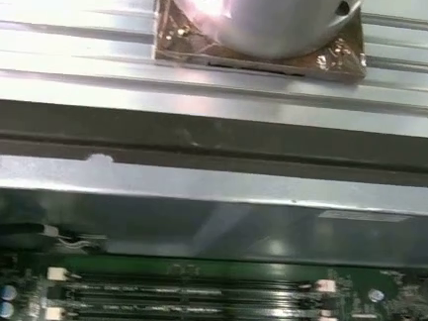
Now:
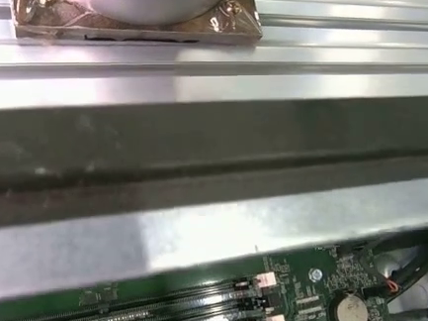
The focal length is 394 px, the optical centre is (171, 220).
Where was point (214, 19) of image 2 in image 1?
[321, 58]
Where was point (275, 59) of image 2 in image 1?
[375, 98]
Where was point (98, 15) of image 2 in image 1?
[222, 47]
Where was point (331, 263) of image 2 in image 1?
[394, 288]
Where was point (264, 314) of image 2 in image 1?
[320, 315]
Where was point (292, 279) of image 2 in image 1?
[352, 294]
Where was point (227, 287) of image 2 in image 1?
[291, 287]
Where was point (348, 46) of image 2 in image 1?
out of view
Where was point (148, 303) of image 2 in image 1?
[222, 284]
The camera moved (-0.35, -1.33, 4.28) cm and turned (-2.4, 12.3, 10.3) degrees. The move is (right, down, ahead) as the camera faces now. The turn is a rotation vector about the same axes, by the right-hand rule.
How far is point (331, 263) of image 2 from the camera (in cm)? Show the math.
Same point in image 1: (394, 288)
Lens distortion: small
Corrected for the turn = (394, 288) rotated by (2.4, -12.3, -10.3) degrees = (299, 236)
Shift in x = 299 - 331 = -32 px
Pixels from centre = 299 - 171 = 128 px
Depth = (focal length * move right - pixels from centre * move ahead) / shift = (394 * (-0.35) - 128 * 4.28) / (-32) = (-137.9 - 547.84) / (-32) = -685.74 / (-32) = 21.4 cm
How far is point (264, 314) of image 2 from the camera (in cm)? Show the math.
Same point in image 1: (320, 315)
Lens distortion: small
Corrected for the turn = (320, 315) rotated by (2.4, -12.3, -10.3) degrees = (241, 274)
Shift in y = 274 - 314 = -40 px
Pixels from centre = 274 - 220 = 54 px
Depth = (focal length * move down - pixels from centre * move ahead) / shift = (394 * (-1.33) - 54 * 4.28) / (-40) = (-524.02 - 231.12) / (-40) = -755.14 / (-40) = 18.9 cm
